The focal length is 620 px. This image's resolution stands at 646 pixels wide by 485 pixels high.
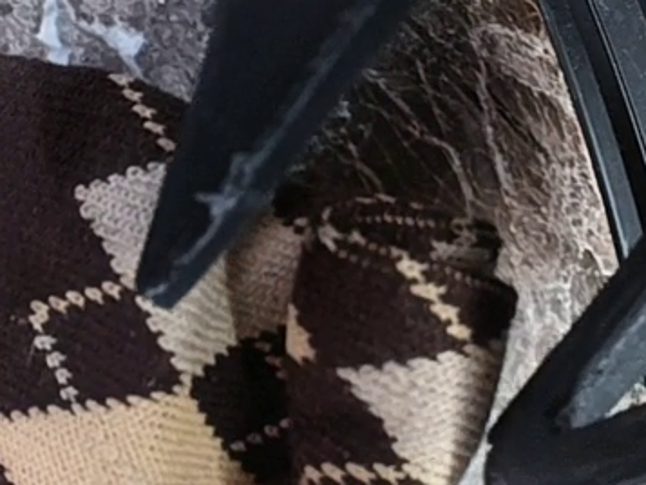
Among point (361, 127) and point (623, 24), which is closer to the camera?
point (361, 127)

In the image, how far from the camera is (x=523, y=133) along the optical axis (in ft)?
0.446

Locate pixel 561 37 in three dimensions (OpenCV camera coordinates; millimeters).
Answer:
(61, -54, 147)

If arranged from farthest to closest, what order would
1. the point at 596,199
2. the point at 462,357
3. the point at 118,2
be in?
the point at 596,199
the point at 118,2
the point at 462,357

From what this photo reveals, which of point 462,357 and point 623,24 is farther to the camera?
point 623,24

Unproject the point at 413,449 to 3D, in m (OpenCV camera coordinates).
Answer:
(0.012, 0.027, 0.077)

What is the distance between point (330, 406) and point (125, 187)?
45 millimetres

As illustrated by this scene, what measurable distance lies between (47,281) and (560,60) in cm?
12.7

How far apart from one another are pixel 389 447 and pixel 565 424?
0.023 m

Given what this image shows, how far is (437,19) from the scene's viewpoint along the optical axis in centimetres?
13.6

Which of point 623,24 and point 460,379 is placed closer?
point 460,379

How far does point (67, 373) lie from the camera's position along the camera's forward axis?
8.7 centimetres

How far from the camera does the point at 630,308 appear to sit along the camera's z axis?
0.241 ft

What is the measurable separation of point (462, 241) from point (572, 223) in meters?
0.065

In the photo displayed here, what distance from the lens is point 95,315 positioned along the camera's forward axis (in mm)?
89

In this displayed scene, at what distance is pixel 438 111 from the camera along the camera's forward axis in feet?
0.428

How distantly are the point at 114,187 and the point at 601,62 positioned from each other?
0.414 feet

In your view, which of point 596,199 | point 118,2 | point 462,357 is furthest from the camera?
point 596,199

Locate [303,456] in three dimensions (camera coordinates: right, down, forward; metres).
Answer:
(-0.003, 0.029, 0.082)

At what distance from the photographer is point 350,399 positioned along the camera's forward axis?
0.260 feet

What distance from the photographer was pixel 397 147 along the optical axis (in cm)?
12.6

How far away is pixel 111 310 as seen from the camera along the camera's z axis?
0.089 metres

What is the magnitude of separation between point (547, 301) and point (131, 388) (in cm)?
8.8
